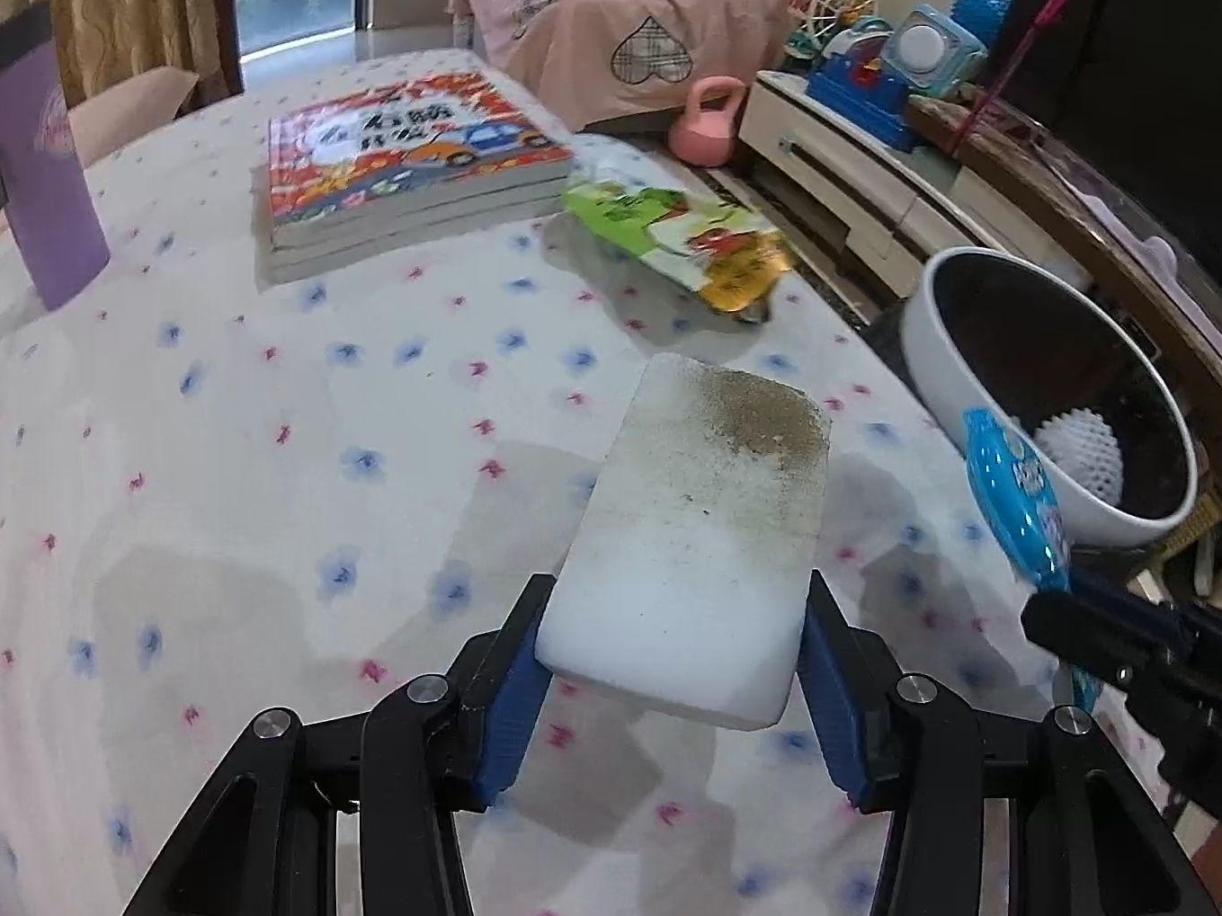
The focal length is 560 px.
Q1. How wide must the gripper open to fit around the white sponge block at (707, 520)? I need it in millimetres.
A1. Roughly 47 mm.

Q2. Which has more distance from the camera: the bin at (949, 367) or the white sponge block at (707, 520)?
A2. The bin, it's more distant.

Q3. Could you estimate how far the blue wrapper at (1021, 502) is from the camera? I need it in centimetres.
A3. Roughly 13.6 cm from the viewpoint.

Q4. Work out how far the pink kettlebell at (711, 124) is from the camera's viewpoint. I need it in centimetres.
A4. Around 128.2 cm.

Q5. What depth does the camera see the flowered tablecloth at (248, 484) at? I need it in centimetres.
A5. I'd estimate 15.3 cm.

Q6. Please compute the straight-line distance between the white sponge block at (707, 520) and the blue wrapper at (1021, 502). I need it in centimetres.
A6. Estimated: 9.7 cm.

